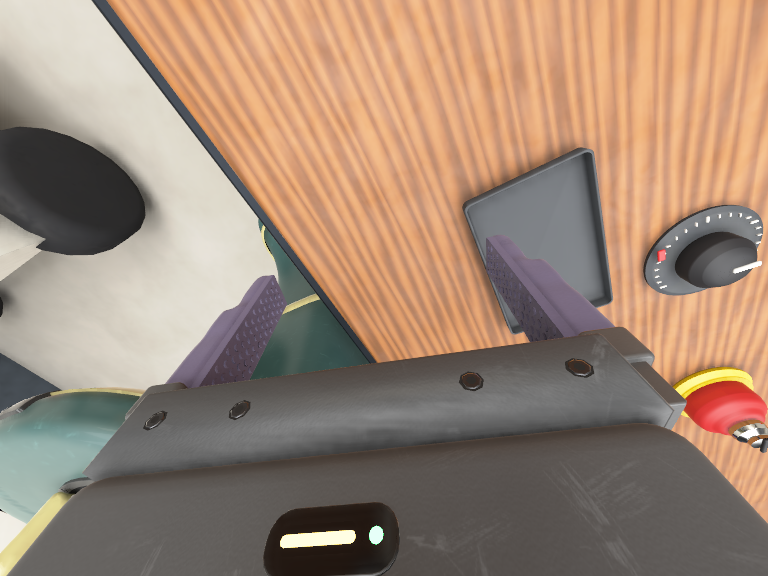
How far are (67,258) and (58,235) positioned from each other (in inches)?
26.76

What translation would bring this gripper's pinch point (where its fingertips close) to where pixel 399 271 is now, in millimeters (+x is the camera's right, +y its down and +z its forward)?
(24, -15, 251)

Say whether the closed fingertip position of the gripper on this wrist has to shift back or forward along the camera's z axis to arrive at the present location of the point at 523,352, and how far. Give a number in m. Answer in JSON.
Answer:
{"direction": "back", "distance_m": 0.091}

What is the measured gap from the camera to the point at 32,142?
0.86 meters

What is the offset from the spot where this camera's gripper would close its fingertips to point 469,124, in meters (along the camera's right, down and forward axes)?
(0.094, -0.166, 0.152)

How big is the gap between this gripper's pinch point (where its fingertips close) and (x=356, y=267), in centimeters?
25.3

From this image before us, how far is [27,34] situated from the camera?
0.91 metres

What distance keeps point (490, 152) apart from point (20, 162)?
1285 millimetres

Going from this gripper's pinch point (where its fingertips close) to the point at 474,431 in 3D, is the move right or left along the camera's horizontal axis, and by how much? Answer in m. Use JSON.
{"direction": "right", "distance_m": 0.018}

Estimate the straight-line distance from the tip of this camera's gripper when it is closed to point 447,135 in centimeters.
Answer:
23.5

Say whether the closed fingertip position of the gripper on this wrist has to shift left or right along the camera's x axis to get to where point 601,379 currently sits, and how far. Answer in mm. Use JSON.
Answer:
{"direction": "right", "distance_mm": 42}

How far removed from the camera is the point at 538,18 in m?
0.26

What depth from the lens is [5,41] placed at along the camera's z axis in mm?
919

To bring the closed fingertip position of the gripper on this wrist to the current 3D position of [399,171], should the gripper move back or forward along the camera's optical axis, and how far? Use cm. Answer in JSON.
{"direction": "forward", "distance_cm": 18.0}

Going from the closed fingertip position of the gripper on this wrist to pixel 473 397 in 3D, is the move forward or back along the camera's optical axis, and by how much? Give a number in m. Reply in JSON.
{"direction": "back", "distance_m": 0.098}

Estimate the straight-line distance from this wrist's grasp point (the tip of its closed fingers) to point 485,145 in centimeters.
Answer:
24.8

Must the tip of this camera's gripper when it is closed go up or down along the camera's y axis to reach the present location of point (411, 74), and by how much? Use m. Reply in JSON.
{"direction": "up", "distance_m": 0.204}

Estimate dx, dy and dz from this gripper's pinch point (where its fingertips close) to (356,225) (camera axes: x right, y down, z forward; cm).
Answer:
(-3.3, -7.3, 21.7)

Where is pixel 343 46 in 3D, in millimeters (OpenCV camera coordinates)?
(-39, -232, 274)

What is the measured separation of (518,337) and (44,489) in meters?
0.60
